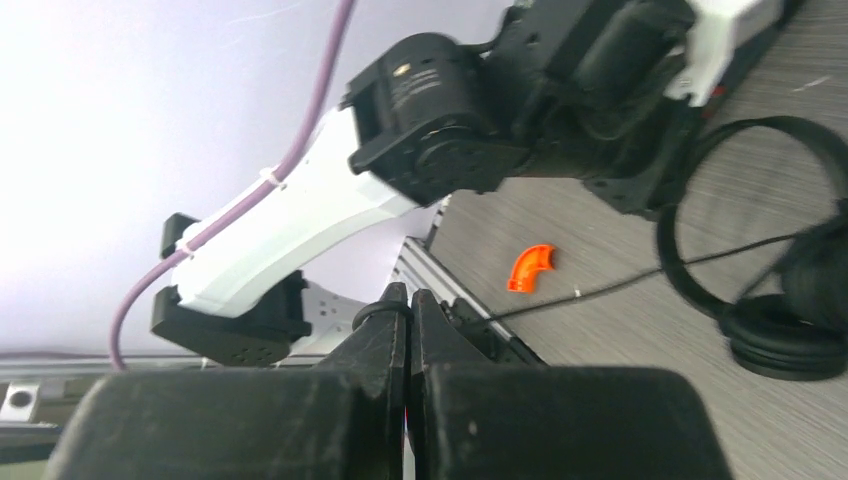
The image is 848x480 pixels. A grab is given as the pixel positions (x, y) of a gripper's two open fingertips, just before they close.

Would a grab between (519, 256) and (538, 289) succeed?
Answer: Yes

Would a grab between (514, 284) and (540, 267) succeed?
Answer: No

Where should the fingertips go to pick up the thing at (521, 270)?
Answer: [[519, 246], [545, 286]]

